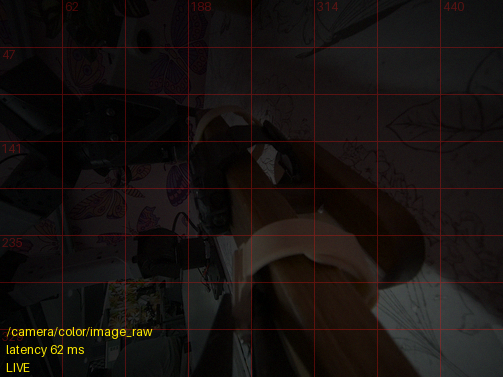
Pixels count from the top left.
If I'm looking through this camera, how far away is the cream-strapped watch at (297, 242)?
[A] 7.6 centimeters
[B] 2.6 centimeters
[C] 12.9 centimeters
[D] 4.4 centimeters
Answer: A
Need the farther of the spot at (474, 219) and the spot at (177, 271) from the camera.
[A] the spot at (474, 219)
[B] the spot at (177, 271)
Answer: B
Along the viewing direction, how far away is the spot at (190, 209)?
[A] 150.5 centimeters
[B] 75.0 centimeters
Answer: B
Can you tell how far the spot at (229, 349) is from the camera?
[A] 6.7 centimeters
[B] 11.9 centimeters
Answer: A
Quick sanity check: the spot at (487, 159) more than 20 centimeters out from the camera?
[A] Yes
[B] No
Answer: B
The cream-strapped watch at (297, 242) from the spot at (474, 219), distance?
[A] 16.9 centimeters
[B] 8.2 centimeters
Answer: B
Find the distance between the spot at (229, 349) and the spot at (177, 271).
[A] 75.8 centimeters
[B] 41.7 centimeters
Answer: B
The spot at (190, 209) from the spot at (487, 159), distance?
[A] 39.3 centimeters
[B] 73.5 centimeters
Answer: B
